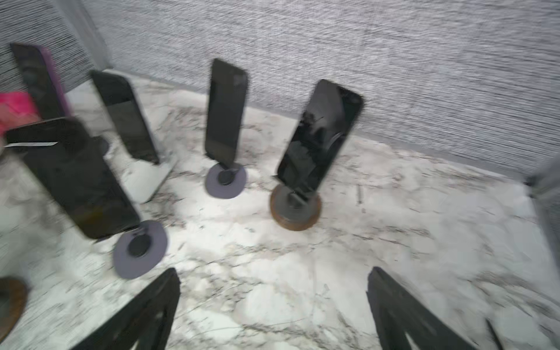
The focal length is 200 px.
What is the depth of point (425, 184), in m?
0.377
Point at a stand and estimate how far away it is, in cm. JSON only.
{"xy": [296, 214], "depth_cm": 33.2}
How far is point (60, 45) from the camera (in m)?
0.572
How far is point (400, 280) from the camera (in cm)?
28.2
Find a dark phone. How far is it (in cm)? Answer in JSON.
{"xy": [115, 91], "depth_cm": 28.7}
